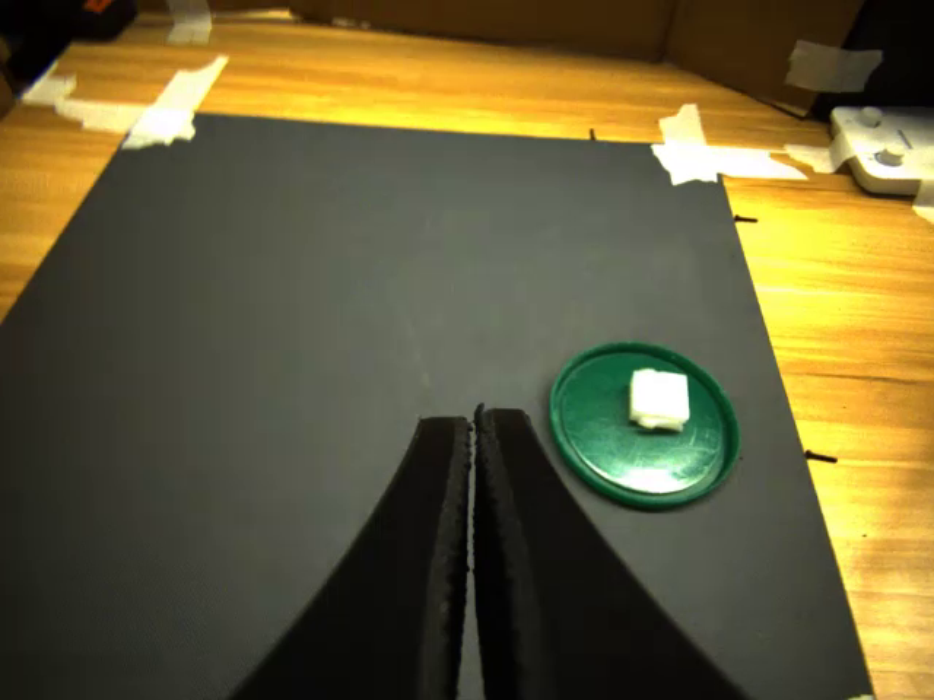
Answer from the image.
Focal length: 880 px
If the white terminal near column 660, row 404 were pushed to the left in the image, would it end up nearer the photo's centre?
yes
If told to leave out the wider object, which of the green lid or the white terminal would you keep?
the white terminal
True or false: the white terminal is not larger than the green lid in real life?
true
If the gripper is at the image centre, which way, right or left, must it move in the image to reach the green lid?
right
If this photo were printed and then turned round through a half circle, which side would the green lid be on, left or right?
left
